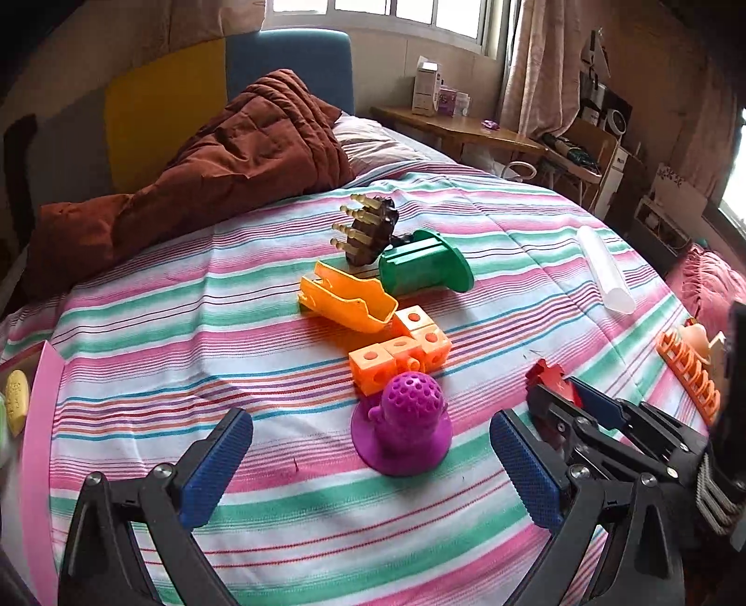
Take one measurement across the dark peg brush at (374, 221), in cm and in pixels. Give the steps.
Physical size: about 5.6 cm
Edge pixels: (335, 246), (396, 208)
Size in the image = sqrt((396 - 335)^2 + (246 - 208)^2) = 72 px
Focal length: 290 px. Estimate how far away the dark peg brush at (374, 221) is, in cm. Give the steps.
Distance from the camera = focal length * physical size / size in the image = 290 * 5.6 / 72 = 22.6 cm
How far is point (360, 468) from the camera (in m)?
0.135
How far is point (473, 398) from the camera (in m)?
0.167
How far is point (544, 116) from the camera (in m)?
0.987
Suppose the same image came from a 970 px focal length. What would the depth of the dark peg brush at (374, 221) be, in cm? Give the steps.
Distance from the camera = focal length * physical size / size in the image = 970 * 5.6 / 72 = 75.4 cm
